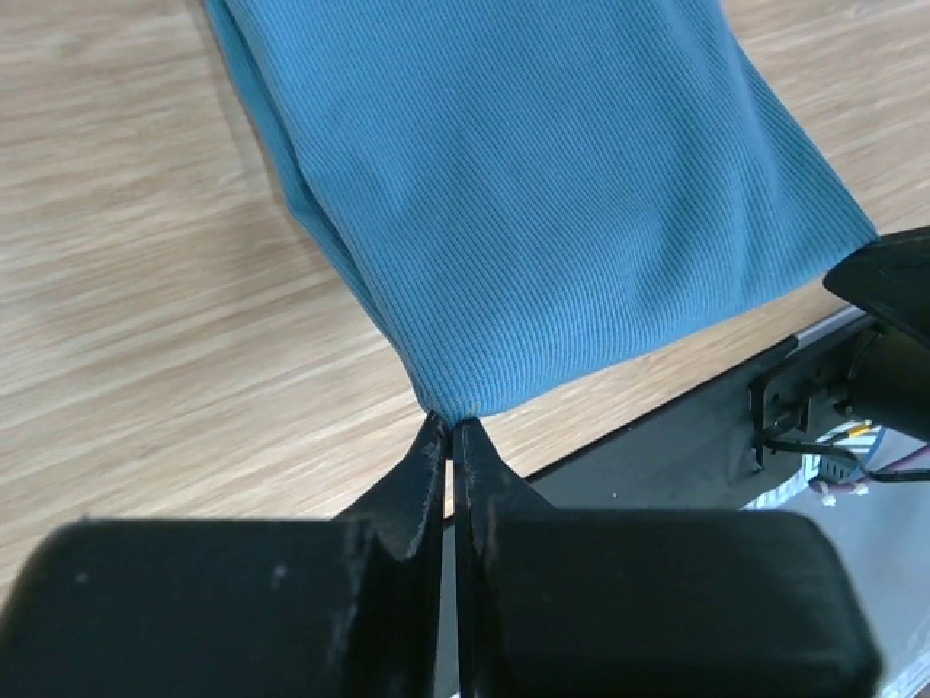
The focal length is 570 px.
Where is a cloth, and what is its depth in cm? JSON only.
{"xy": [547, 188], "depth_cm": 15.6}
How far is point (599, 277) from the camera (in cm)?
14.5
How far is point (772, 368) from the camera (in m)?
0.349
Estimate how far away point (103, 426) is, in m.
0.192
